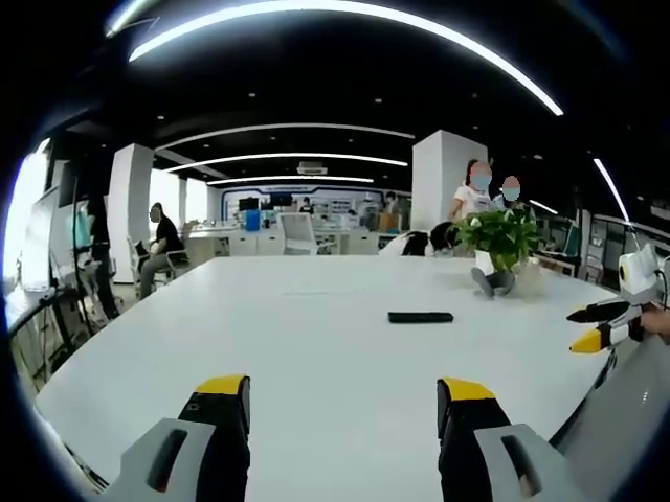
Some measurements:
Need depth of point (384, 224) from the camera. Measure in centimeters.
It's roughly 311.4 centimeters from the lens.
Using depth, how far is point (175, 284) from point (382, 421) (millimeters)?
Straight line: 784 millimeters.
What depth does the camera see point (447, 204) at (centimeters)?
It's 291.9 centimeters away.
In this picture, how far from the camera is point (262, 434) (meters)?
0.179 meters or so.
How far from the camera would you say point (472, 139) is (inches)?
Somewhere near 111.6 inches.
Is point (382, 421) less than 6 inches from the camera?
nope
